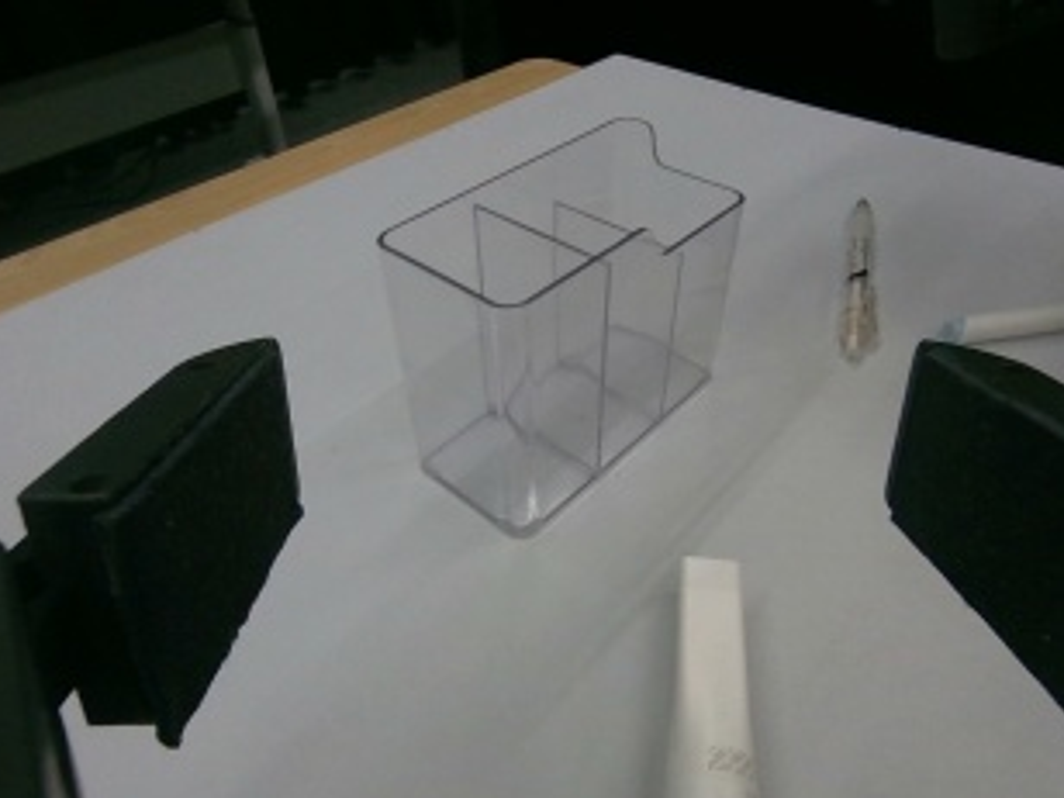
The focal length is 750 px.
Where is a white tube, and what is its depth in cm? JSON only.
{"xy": [709, 772], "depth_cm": 18.9}
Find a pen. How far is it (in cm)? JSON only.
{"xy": [858, 319], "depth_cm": 35.1}
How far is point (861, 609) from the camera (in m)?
0.248
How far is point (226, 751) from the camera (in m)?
0.220
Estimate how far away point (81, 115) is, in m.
1.574
